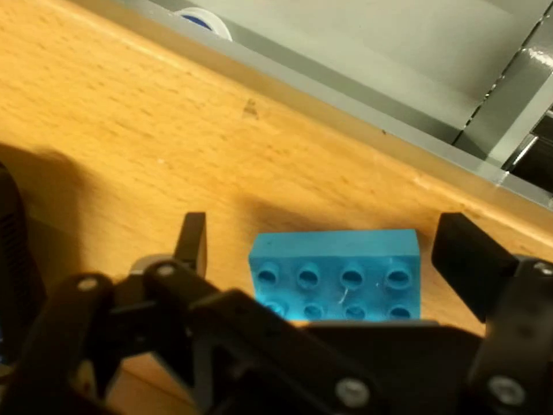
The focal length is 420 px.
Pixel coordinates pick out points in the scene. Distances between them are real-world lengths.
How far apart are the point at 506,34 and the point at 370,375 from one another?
0.910ft

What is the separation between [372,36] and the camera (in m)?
0.292

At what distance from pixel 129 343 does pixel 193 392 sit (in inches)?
0.87

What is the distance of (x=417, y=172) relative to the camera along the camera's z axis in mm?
164

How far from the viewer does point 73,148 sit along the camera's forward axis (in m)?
0.188

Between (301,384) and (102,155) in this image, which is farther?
(102,155)

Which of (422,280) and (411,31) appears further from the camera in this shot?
(411,31)

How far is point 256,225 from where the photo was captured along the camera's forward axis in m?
0.186

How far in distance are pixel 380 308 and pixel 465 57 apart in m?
0.202

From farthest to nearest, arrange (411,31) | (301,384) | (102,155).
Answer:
(411,31) > (102,155) > (301,384)

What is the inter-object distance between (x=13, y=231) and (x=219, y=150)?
10.2 cm

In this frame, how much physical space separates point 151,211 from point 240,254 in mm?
46

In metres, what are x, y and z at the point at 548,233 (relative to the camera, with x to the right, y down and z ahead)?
(0.101, 0.010, 0.166)

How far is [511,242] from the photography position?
167 millimetres

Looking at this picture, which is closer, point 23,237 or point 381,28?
point 23,237

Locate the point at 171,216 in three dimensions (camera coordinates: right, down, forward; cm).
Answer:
(-4.9, 0.4, 19.4)

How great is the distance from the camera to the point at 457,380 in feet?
0.269

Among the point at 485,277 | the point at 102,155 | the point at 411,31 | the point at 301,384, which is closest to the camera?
the point at 301,384

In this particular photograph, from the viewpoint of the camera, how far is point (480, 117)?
0.910 ft

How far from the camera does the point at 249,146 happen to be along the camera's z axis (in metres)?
0.170

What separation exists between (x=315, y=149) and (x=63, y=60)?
110 mm

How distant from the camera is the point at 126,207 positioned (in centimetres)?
19.7

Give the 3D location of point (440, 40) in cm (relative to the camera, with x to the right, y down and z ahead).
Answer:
(10.7, -11.0, 28.7)
